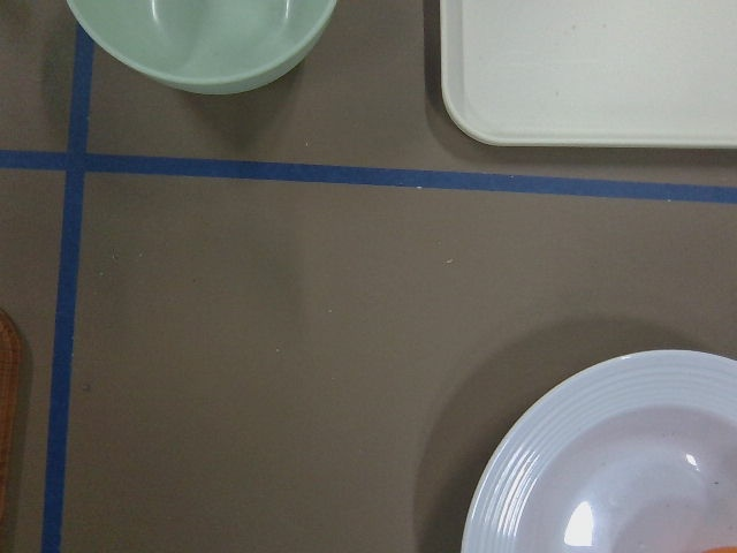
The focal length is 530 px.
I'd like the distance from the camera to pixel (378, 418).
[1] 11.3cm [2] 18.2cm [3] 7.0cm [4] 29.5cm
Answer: 4
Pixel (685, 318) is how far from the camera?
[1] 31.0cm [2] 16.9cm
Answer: 1
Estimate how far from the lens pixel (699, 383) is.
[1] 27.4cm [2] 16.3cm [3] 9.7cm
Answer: 1
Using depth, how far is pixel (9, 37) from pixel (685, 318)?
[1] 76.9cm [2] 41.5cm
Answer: 2
